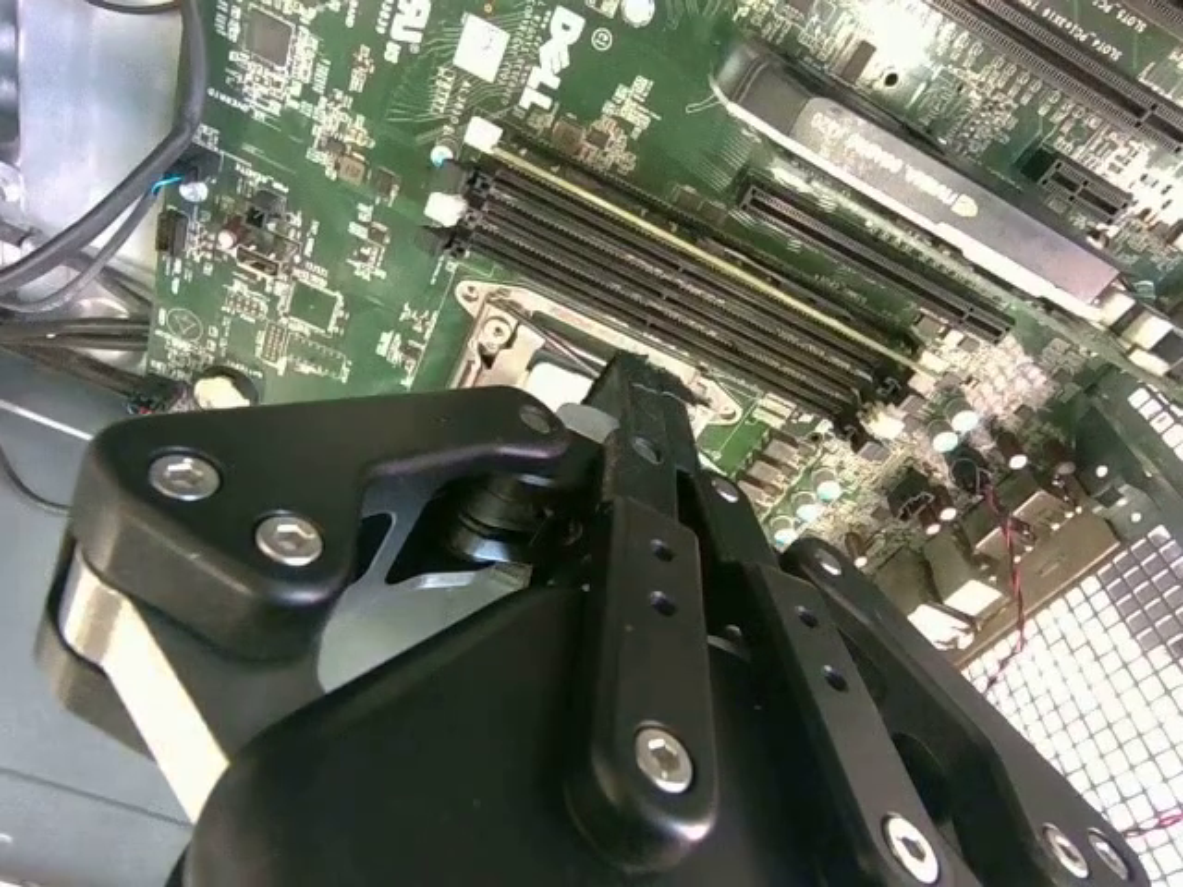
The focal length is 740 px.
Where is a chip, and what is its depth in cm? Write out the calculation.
Position in the image: (268, 36)
Opposite edges: (247, 33), (291, 42)
Apparent span = sqrt((291 - 247)^2 + (42 - 33)^2) = 45 px
True span ≈ 1.2 cm
Depth = focal length * true span / apparent span = 740 * 1.2 / 45 = 19.7 cm
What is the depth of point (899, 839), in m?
0.064
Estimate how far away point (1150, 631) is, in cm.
20.4
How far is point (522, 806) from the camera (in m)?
0.060
